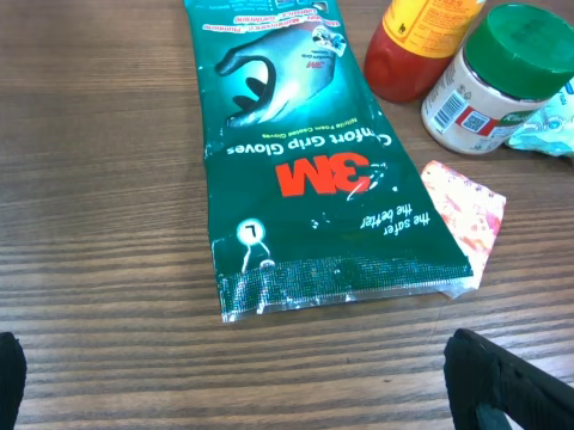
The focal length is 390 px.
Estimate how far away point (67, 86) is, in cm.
28.8
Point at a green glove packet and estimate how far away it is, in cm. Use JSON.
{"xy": [329, 233], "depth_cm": 22.0}
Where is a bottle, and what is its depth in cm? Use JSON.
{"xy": [523, 54], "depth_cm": 23.1}
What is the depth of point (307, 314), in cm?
22.6
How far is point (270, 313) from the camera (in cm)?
22.3
